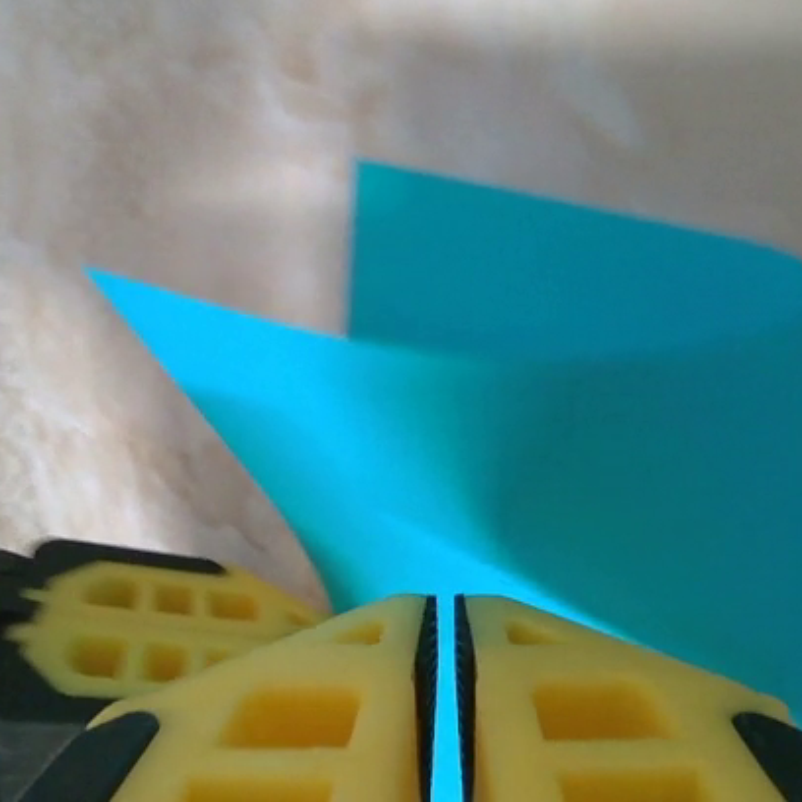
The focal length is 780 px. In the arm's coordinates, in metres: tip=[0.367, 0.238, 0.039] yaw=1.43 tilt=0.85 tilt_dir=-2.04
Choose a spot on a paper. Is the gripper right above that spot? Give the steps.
Paper: pixel (563, 417)
Where the gripper would land: (578, 560)
Offset right in the image: about -0.004 m
Offset up in the image: about 0.021 m
Image right, in the arm's axes = (cos(yaw), sin(yaw)) = (cos(1.43), sin(1.43)) = (0.140, 0.990)
Image up, in the arm's axes = (-sin(yaw), cos(yaw)) = (-0.990, 0.140)
Move = offset right * image right + offset up * image up = -0.004 * (0.140, 0.990) + 0.021 * (-0.990, 0.140) = (-0.021, -0.001) m
Target = tip + move = (0.367, 0.238) + (-0.021, -0.001) = (0.346, 0.237) m
Length of the move = sqrt((-0.021)^2 + (-0.001)^2) = 0.021 m
Lined up (within 0.02 m)? 0.021 >= 0.02, so no
